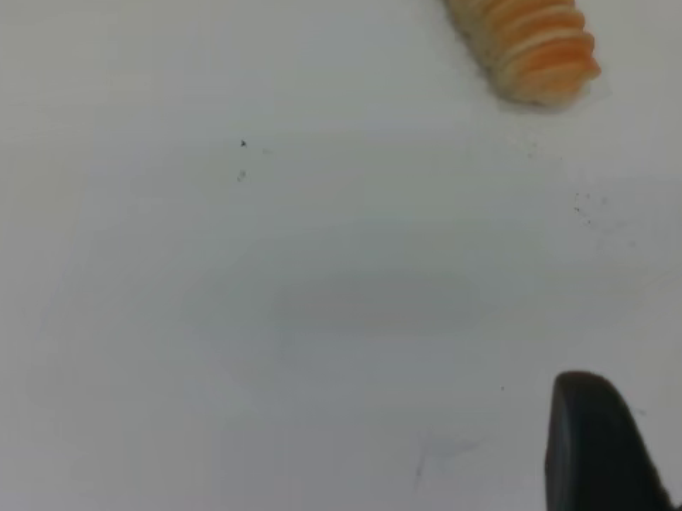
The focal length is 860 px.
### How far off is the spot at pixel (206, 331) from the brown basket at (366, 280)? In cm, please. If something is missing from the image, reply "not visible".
not visible

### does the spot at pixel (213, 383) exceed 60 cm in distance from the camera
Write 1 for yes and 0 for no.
0

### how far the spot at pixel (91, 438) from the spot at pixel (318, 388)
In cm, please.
~11.5 cm.

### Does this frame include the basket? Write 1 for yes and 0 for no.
0

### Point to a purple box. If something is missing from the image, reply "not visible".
not visible

